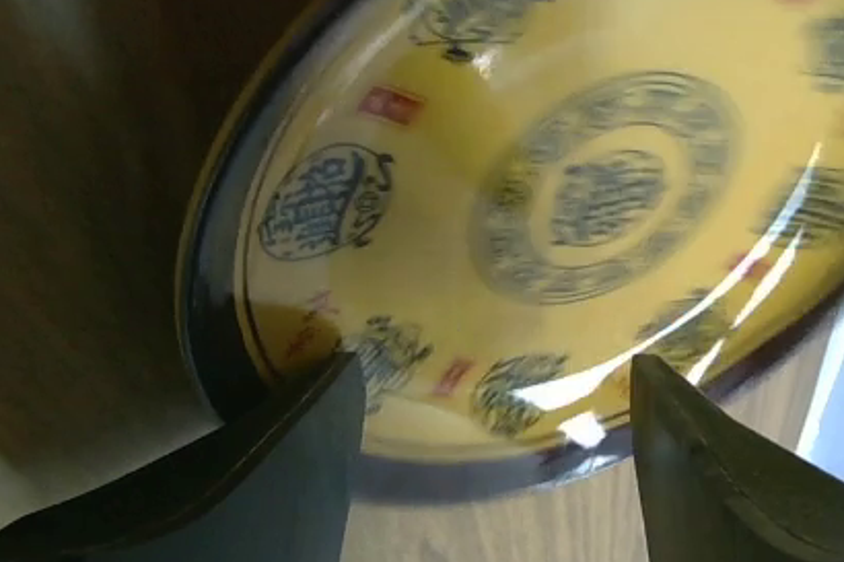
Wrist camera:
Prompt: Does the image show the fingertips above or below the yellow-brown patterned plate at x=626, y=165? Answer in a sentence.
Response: The fingertips appear below the yellow-brown patterned plate at x=626, y=165 in the image.

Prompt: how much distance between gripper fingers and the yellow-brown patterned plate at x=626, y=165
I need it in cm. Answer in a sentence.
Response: The Euclidean distance from the gripper fingertips to the yellow-brown patterned plate at x=626, y=165 is 4.5 cm.

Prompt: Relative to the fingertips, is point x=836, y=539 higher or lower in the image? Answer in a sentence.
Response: Point x=836, y=539 is lower in the image.

